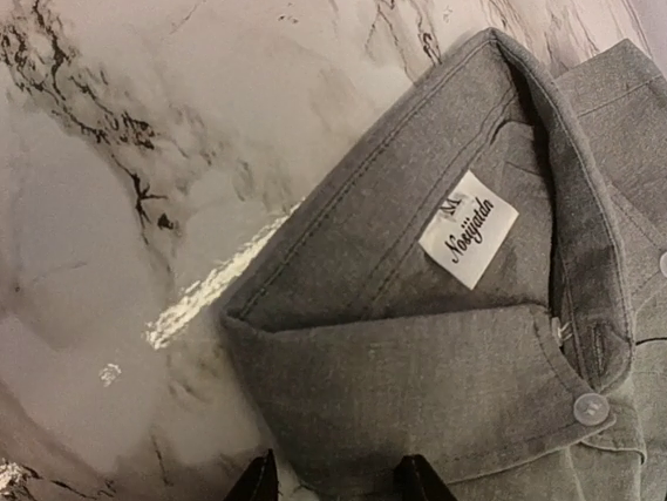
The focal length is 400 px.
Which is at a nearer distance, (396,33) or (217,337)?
(217,337)

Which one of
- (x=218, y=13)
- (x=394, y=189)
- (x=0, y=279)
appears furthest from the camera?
(x=394, y=189)

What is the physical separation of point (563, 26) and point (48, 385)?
27.1 centimetres

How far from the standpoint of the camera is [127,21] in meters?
0.074

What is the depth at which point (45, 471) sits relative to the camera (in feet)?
0.211

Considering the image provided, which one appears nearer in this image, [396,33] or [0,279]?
[0,279]

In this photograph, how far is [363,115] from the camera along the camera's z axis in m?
0.106

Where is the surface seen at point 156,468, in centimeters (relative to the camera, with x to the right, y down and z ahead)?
(-4.3, 5.2, 7.8)

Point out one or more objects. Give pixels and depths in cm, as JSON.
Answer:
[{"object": "white neck label", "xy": [469, 229], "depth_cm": 11.2}, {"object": "collar button", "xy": [591, 408], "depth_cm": 9.9}]

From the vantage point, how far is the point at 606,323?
0.114 meters

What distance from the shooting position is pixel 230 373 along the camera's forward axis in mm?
89

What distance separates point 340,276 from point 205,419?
4.8cm

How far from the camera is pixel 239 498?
2.70 inches

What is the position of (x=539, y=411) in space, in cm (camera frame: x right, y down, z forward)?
(6.3, 4.8, 10.2)

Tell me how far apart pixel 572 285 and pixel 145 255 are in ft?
0.434

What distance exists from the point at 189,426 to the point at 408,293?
0.215 feet

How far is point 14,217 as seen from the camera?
0.064m

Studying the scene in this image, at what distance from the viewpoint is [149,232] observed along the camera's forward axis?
0.260 feet
